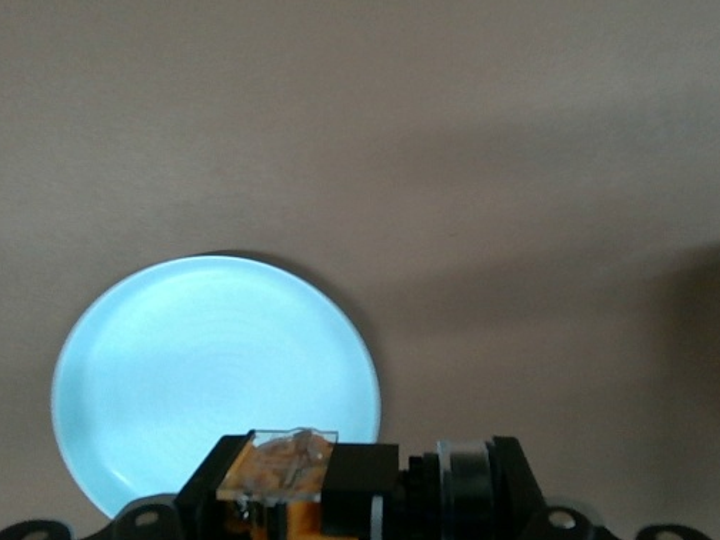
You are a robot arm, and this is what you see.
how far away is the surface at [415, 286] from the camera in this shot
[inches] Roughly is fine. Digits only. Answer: 13
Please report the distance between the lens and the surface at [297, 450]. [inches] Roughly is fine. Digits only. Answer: 6
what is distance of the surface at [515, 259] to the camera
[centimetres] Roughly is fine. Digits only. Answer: 34
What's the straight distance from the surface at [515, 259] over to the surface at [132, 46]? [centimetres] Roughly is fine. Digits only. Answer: 25
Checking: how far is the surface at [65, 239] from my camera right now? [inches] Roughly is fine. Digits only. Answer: 13
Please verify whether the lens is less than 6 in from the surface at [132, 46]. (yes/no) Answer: No.
